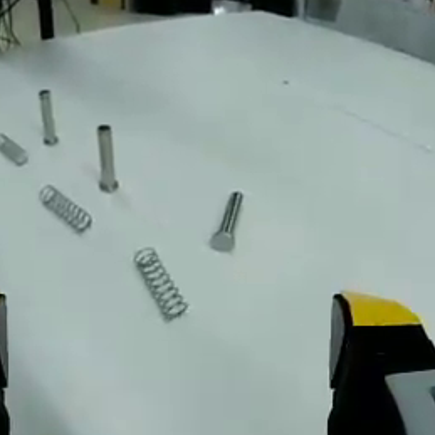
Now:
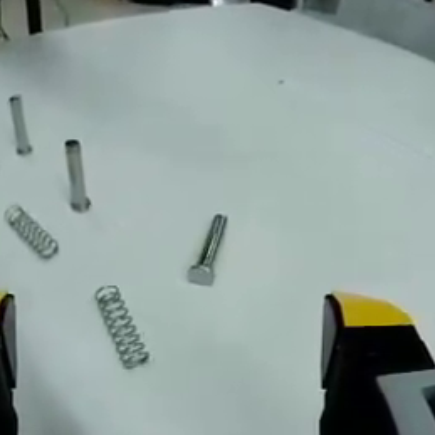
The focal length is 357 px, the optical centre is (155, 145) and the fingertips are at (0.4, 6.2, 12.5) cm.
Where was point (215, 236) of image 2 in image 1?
[233, 210]
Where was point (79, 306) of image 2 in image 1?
[115, 271]
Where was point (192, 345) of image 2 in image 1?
[215, 310]
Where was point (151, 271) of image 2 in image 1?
[179, 239]
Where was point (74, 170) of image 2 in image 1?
[105, 153]
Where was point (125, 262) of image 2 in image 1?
[154, 233]
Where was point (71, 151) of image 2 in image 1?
[102, 135]
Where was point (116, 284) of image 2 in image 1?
[152, 247]
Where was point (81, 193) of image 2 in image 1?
[110, 176]
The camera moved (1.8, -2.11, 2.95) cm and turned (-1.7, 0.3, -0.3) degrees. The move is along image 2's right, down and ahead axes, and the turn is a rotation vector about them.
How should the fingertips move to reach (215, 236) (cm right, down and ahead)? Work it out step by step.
Match in image 1: (233, 210)
Lens distortion: small
With the camera's turn undone = (233, 210) rotated by (1.7, -0.3, 0.3) degrees = (230, 199)
Shift in y = 199 - 236 = -37 px
Pixels from centre = 199 - 145 = 54 px
Depth = (focal length * move down - pixels from centre * move ahead) / shift = (357 * (-2.11) - 54 * 2.95) / (-37) = (-753.27 - 159.3) / (-37) = -912.57 / (-37) = 24.7 cm
Right of the camera ≈ 4.3 cm
Down from the camera ≈ 6.5 cm
From the fingertips = (right, down, depth) - fingertips = (4.3, 6.5, 24.7) - (0.4, 6.2, 12.5) = (3.9, 0.3, 12.2) cm
Between the fingers? no
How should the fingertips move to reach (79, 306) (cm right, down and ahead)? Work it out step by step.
Match in image 1: (115, 271)
Lens distortion: too large to triangulate
Depth by eye ≈ 20.1 cm
Right of the camera ≈ -4.7 cm
Down from the camera ≈ 9.9 cm
From the fingertips = (right, down, depth) - fingertips = (-4.7, 9.9, 20.1) - (0.4, 6.2, 12.5) = (-5.1, 3.7, 7.6) cm
Between the fingers? no
